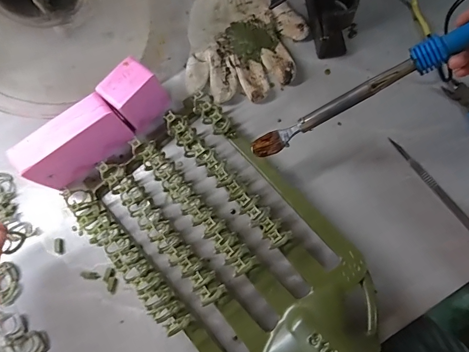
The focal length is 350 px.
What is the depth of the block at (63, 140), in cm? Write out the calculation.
Edge pixels: (25, 178), (117, 113)
Real size ≈ 12.4 cm
Apparent size = √((117 - 25)² + (178 - 113)²) = 113 px
Distance from the camera = focal length × real size / apparent size = 350 × 12.4 / 113 = 38.4 cm
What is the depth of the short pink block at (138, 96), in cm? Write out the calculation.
Edge pixels: (107, 75), (157, 126)
Real size ≈ 8.2 cm
Apparent size = √((157 - 107)² + (126 - 75)²) = 71 px
Distance from the camera = focal length × real size / apparent size = 350 × 8.2 / 71 = 40.4 cm
